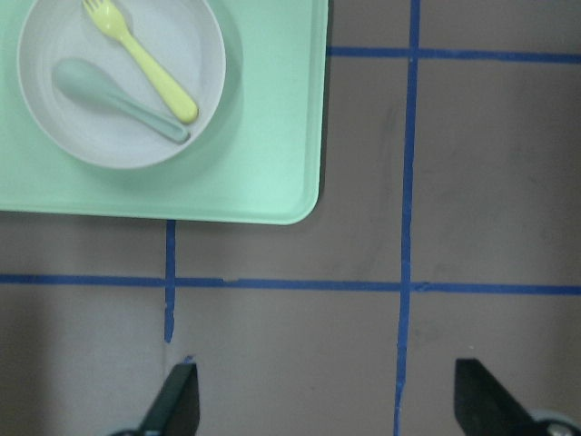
- distance from camera to the spot at pixel (129, 408), in millimeters?
- 444mm.
- Say the depth of the plate at (190, 46). Use millimeters.
- 417mm.
- Guess how far the spot at pixel (330, 77) is from the lens. Use millimeters.
- 429mm.
- Tell me the distance from the camera to the spot at pixel (201, 381). Use millimeters.
- 444mm.
- How far is the spot at pixel (340, 203) from where the picture was taken, in millimeters?
- 436mm.
- Depth estimate for the spot at pixel (418, 418), please. Use millimeters.
- 449mm.
